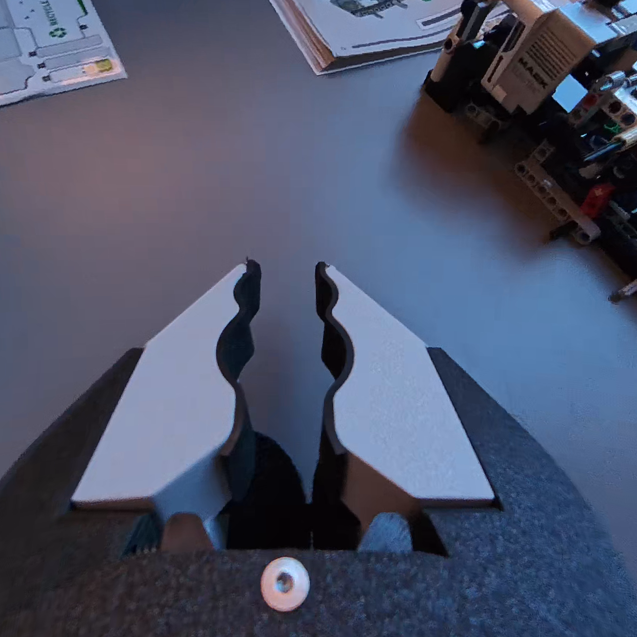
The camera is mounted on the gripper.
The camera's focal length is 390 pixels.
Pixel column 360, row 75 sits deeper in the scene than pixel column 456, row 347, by 5 centimetres.
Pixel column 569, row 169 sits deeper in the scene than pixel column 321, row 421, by 5 centimetres.
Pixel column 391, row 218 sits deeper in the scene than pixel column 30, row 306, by 5 centimetres.
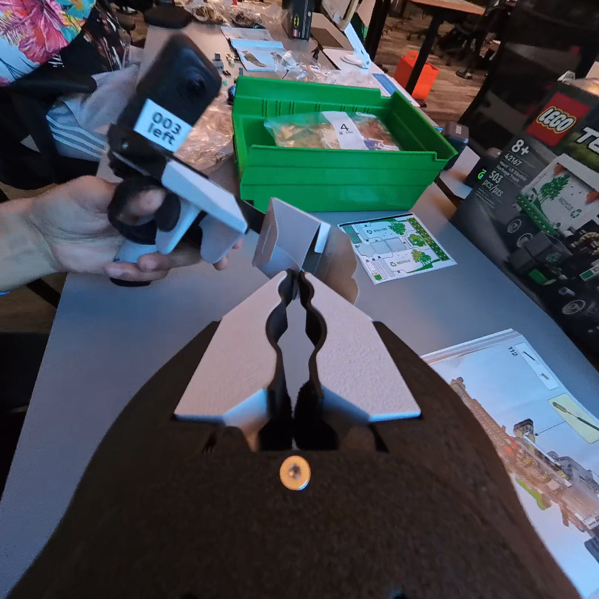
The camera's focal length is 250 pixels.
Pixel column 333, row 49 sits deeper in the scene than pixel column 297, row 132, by 57 centimetres.
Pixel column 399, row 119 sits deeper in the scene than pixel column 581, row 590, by 27 centimetres.
